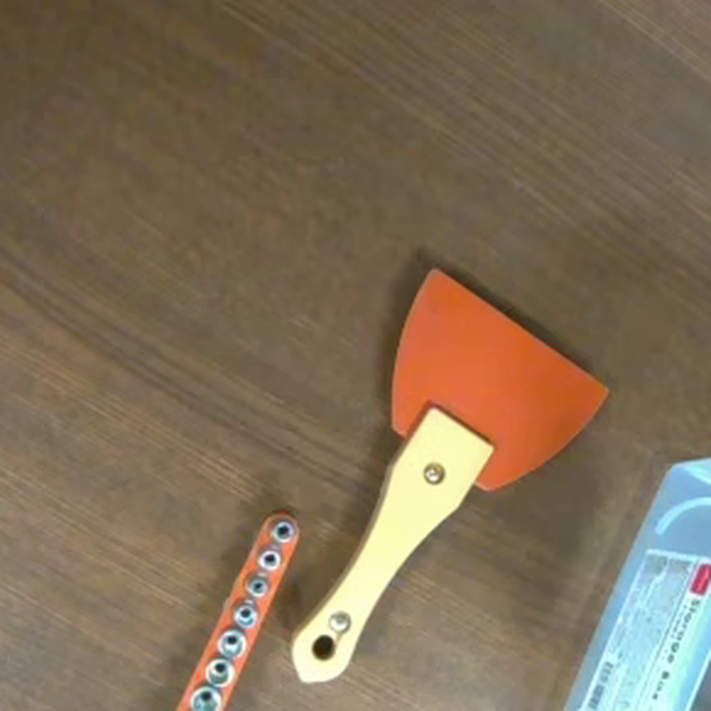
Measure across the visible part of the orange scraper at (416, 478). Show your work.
Real span ≈ 17.4 cm
Edge pixels: (294, 653), (522, 328)
Span in pixels = sqrt((522 - 294)^2 + (653 - 328)^2) = 397 px
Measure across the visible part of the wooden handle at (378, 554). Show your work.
Real span ≈ 12.7 cm
Edge pixels: (300, 672), (463, 427)
Span in pixels = sqrt((463 - 300)^2 + (672 - 427)^2) = 294 px
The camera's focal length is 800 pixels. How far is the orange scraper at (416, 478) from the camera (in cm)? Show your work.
Distance from the camera = focal length * real span / span in pixels = 800 * 17.4 / 397 = 35.1 cm
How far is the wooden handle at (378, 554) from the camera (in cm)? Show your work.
Distance from the camera = focal length * real span / span in pixels = 800 * 12.7 / 294 = 34.6 cm
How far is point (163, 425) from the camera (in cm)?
34.8
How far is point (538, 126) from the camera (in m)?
0.380
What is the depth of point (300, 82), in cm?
36.4
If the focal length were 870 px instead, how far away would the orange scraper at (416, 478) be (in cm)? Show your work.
Distance from the camera = focal length * real span / span in pixels = 870 * 17.4 / 397 = 38.1 cm
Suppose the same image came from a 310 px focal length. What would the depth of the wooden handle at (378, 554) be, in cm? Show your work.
Distance from the camera = focal length * real span / span in pixels = 310 * 12.7 / 294 = 13.4 cm
